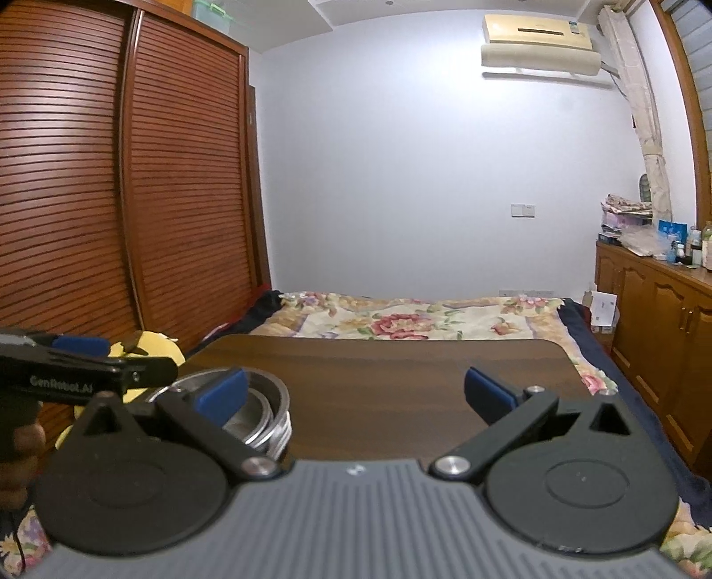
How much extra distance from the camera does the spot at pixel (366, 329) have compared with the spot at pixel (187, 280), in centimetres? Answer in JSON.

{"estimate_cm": 23}

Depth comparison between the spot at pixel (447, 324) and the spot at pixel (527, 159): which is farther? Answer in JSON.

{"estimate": "spot at pixel (527, 159)"}

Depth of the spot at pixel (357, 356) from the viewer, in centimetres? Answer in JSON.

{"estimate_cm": 53}

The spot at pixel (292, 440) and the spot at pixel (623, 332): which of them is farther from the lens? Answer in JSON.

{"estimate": "spot at pixel (623, 332)"}

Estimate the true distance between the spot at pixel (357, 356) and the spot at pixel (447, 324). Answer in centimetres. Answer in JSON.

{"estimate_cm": 84}

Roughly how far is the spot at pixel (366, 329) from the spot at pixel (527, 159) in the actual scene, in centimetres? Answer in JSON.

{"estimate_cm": 154}

